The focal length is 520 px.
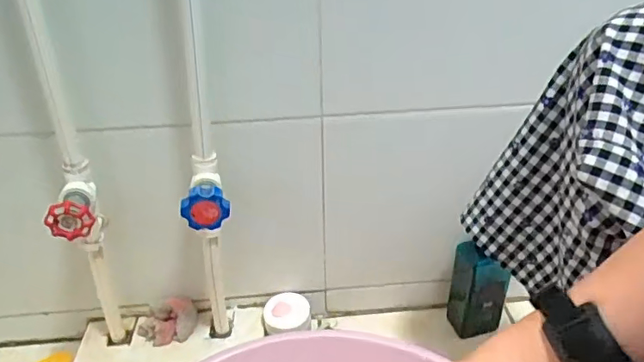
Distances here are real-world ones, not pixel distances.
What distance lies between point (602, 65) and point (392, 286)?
0.512m

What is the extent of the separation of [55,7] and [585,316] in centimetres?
62.0

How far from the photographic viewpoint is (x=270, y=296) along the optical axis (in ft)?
2.707

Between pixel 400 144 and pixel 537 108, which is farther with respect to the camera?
pixel 400 144

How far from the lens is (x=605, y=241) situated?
17.15 inches

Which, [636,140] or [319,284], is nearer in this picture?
[636,140]

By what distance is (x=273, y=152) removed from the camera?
2.236 feet

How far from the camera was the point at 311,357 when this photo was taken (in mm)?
583

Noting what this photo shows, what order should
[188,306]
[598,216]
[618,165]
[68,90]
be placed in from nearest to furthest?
[618,165] < [598,216] < [68,90] < [188,306]

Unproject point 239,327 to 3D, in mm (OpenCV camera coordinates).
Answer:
(-127, 226, 796)

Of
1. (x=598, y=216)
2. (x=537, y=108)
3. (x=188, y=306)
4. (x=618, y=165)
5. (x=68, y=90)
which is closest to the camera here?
(x=618, y=165)

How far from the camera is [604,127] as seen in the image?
0.392m

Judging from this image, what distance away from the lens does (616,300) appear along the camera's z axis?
1.055 ft

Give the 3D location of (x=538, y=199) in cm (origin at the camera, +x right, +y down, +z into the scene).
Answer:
(22.5, 1.9, 53.6)

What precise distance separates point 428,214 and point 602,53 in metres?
0.377

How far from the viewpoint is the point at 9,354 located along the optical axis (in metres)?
0.803

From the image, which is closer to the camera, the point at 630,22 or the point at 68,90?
the point at 630,22

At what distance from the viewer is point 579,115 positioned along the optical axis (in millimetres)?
434

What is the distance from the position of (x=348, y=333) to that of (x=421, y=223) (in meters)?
0.232

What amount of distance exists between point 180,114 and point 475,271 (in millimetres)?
465

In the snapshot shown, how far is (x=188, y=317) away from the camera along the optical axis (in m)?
0.762

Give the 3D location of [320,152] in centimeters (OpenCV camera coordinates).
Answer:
(-0.2, -3.7, 68.1)

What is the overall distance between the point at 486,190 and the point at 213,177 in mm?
316
